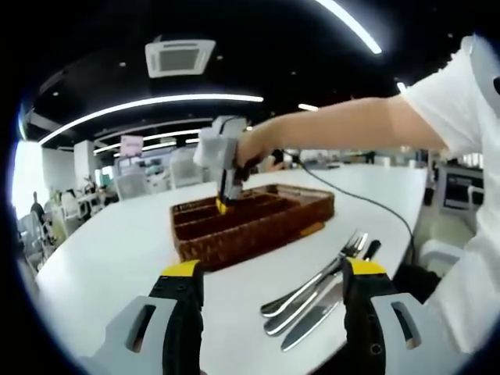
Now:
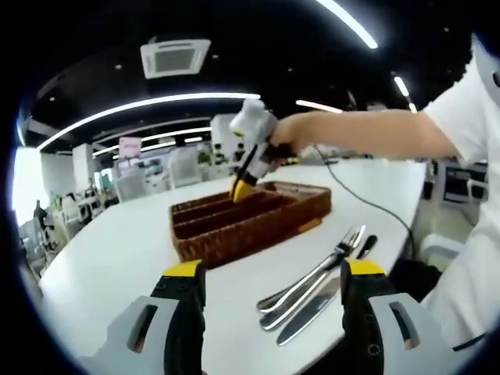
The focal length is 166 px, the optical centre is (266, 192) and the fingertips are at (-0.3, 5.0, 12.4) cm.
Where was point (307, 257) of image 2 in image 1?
[310, 261]
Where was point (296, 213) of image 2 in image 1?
[299, 217]
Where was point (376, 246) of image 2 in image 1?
[379, 251]
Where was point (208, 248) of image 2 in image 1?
[211, 249]
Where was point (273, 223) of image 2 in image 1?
[278, 226]
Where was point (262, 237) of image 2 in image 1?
[266, 239]
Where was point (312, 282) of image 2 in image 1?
[316, 287]
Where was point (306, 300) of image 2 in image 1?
[310, 305]
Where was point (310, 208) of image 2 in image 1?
[313, 213]
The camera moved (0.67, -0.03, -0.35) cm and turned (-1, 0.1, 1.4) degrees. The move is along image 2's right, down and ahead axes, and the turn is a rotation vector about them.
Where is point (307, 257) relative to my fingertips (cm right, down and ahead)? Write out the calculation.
In image 1: (310, 261)
Lens distortion: small
Without the rotation = (310, 261) rotated by (1, -0.1, -1.4) degrees = (311, 257)
Parallax in x = 311 − 307 = 4 px, too small to triangulate
Depth ≈ 22.2 cm
Right of the camera ≈ 5.9 cm
Down from the camera ≈ 9.4 cm
Offset = (right, down, depth) − fingertips = (5.9, 9.4, 22.2) − (-0.3, 5.0, 12.4) = (6.2, 4.4, 9.8) cm
Between the fingers? no
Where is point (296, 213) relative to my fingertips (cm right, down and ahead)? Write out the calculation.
In image 1: (299, 217)
Lens distortion: small
Without the rotation = (299, 217) rotated by (1, -0.1, -1.4) degrees = (299, 213)
Parallax in x = 299 − 296 = 3 px, too small to triangulate
Depth ≈ 30.8 cm
Right of the camera ≈ 5.7 cm
Down from the camera ≈ 4.1 cm
Offset = (right, down, depth) − fingertips = (5.7, 4.1, 30.8) − (-0.3, 5.0, 12.4) = (6.0, -0.9, 18.4) cm
Between the fingers? no
